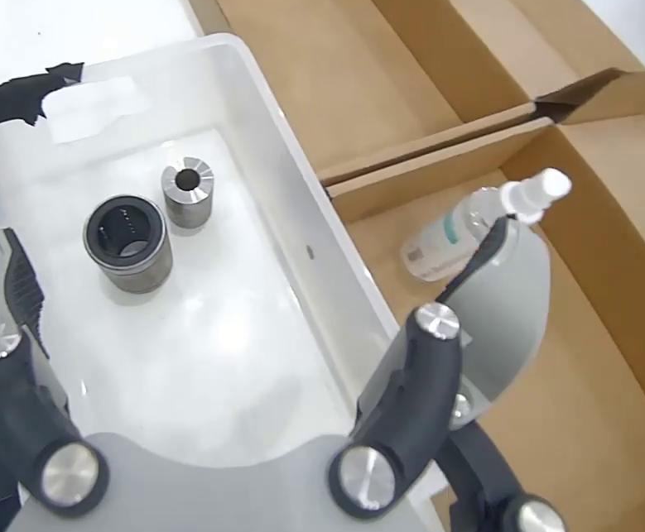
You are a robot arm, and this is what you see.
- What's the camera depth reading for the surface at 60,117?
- 24cm
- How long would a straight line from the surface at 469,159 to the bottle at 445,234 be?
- 9cm
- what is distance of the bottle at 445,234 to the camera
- 28cm
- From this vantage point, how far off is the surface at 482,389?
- 10cm
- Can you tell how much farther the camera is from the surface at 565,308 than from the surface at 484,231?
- 11cm
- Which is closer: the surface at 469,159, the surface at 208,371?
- The surface at 208,371
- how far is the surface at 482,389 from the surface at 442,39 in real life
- 38cm
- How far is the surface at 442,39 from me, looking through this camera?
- 38cm
